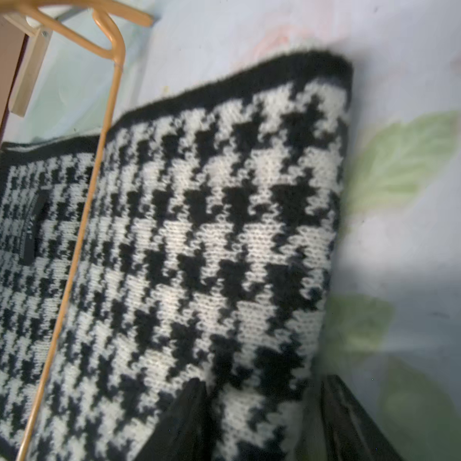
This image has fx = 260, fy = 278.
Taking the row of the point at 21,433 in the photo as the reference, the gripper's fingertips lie above it.
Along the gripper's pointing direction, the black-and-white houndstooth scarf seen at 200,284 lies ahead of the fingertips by 2.7 centimetres.
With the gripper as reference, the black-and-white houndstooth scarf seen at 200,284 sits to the left.
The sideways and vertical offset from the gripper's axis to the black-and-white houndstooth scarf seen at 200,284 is 2.4 centimetres left and 2.3 centimetres up.
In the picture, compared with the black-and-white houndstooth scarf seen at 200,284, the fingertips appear lower.
